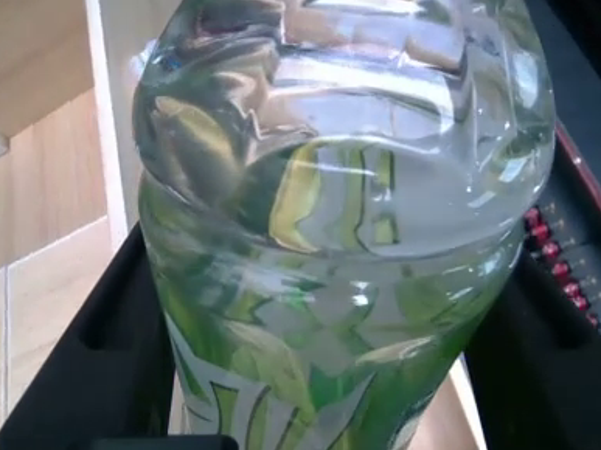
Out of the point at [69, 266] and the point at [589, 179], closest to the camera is the point at [69, 266].
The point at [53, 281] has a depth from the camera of 0.45 m.
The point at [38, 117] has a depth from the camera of 1.28 m.
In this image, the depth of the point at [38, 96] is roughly 1.23 m.
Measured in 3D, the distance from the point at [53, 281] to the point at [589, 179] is 2.16 m.
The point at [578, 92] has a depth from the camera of 2.26 m.
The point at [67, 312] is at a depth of 0.43 m.
